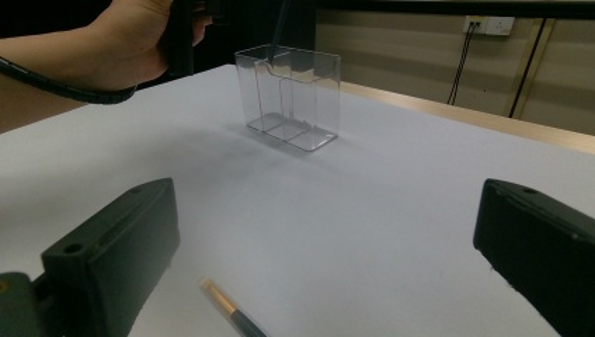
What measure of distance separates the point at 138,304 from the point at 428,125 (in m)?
0.409

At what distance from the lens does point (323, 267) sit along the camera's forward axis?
0.738 ft

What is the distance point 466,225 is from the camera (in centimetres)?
25.2

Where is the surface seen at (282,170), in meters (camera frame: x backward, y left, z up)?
(-0.336, 0.016, -0.003)

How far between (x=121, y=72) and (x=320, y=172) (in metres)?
0.216

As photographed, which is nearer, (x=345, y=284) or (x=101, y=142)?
(x=345, y=284)

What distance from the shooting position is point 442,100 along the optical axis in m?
1.496

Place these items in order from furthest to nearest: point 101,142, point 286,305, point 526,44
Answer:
point 526,44 > point 101,142 > point 286,305

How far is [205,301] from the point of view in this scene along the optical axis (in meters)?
0.207

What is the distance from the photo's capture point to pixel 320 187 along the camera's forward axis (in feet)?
1.007

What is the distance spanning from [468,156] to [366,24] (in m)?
1.449

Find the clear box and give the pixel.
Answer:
(292,98)

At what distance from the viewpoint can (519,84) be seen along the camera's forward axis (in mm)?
1275

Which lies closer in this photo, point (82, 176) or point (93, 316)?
point (93, 316)

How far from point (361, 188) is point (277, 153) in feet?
0.381

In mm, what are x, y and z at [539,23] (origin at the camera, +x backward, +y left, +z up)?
(-1151, -921, 549)

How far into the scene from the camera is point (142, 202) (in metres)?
0.070

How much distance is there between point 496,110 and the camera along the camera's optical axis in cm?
138.0
